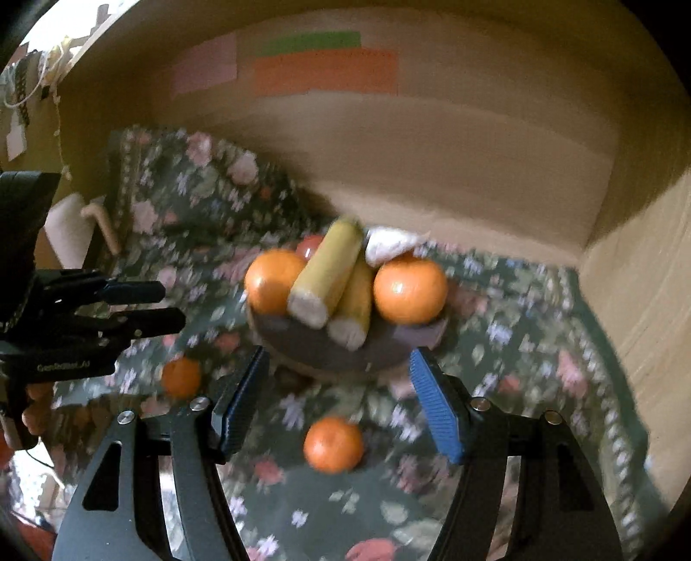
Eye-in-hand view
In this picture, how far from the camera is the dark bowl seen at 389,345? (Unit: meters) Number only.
0.218
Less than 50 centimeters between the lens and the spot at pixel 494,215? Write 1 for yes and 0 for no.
1
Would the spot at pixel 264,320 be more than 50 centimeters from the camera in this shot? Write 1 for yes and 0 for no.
0
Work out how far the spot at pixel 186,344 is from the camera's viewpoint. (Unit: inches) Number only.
8.6
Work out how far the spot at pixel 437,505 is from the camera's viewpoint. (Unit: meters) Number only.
0.117
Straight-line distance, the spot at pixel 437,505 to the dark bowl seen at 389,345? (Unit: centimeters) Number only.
13.6
